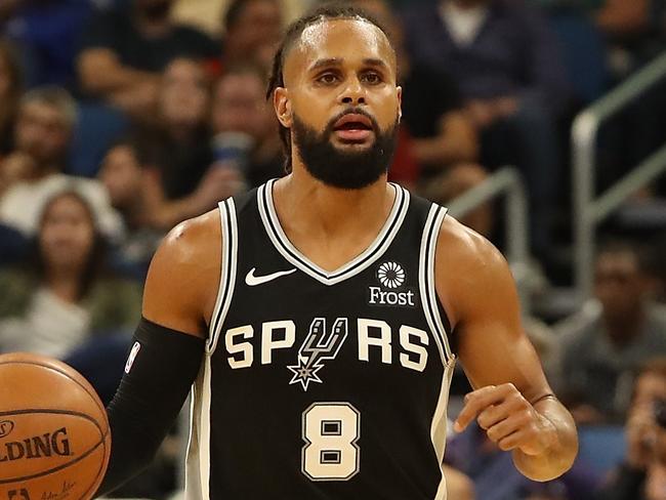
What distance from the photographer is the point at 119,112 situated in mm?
17719

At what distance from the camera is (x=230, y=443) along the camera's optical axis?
702 cm

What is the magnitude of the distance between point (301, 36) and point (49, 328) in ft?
22.9

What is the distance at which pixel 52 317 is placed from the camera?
14.1m

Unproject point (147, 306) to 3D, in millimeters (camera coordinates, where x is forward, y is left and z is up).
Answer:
(7242, 443, -135)

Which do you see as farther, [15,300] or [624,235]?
[624,235]

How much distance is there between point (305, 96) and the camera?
7086 millimetres

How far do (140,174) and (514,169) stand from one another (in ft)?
6.97

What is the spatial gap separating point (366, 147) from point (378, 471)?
0.74 m

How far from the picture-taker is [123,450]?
7203 millimetres

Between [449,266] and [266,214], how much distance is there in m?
0.48

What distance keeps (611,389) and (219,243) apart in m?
7.71

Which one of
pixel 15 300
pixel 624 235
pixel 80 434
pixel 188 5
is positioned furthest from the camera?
pixel 188 5

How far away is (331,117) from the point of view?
697 cm

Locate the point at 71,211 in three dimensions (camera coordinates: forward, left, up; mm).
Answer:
(14297, 1230, 181)

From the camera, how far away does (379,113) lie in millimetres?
6980

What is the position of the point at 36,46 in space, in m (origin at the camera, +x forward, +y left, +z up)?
(18.95, 1.85, 1.27)

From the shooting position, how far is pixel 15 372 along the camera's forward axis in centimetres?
683

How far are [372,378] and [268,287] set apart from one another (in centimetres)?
35

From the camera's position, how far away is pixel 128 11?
18594 millimetres

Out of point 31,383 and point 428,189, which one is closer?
point 31,383

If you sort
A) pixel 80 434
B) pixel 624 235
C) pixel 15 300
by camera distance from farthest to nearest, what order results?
pixel 624 235 > pixel 15 300 > pixel 80 434

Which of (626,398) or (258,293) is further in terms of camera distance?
(626,398)
